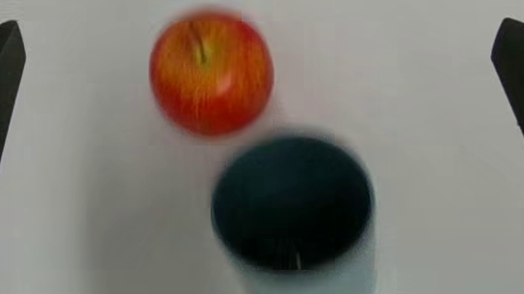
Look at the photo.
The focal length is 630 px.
* **the apple - width:** 7 centimetres.
* **depth to the apple:** 36 centimetres.
